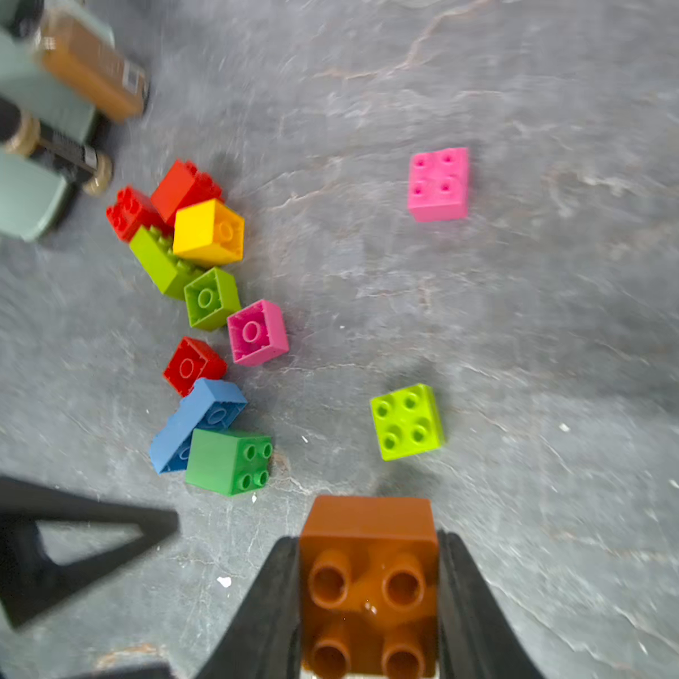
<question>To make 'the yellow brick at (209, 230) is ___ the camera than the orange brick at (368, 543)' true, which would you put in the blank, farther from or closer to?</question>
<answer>farther from</answer>
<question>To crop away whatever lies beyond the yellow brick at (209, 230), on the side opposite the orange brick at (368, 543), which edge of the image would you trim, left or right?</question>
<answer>left</answer>
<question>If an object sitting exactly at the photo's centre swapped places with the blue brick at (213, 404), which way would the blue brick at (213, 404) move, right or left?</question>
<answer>right</answer>
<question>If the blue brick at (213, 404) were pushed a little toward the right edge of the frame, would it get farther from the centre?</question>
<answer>no</answer>
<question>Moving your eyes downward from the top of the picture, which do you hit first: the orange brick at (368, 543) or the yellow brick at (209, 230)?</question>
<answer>the yellow brick</answer>
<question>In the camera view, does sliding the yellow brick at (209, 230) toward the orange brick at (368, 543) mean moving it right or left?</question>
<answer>right</answer>
